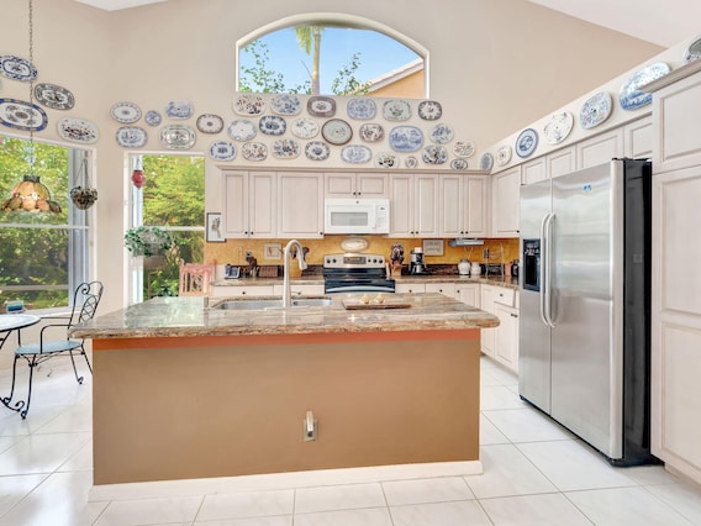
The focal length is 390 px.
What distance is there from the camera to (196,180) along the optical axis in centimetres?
471

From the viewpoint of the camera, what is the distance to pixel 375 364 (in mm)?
2037

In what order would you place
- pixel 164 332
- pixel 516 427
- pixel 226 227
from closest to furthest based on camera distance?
pixel 164 332 → pixel 516 427 → pixel 226 227

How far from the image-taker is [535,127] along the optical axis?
12.4 feet

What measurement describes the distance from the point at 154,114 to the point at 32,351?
2841mm

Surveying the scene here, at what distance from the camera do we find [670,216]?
2023 mm

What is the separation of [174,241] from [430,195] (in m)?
3.08

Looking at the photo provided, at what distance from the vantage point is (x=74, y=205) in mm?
4361

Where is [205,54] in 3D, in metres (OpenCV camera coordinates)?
(-1.70, -2.44, 4.63)

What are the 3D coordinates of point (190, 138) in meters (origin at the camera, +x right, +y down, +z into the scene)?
(-1.86, -1.45, 4.60)

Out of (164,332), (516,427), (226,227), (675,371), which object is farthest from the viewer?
(226,227)

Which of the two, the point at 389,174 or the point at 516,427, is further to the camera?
the point at 389,174

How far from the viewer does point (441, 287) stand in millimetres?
4304

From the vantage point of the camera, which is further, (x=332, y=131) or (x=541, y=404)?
(x=332, y=131)

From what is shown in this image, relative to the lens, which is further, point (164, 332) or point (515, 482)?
point (515, 482)

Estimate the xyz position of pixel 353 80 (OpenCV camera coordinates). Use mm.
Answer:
(42, -2265, 4883)

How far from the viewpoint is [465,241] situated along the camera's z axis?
475cm

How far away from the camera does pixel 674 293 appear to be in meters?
2.01

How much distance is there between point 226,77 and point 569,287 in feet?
14.1

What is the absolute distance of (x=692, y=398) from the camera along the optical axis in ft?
6.26

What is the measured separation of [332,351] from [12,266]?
3.94m

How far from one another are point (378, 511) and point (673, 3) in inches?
209

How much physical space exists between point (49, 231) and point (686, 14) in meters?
6.97
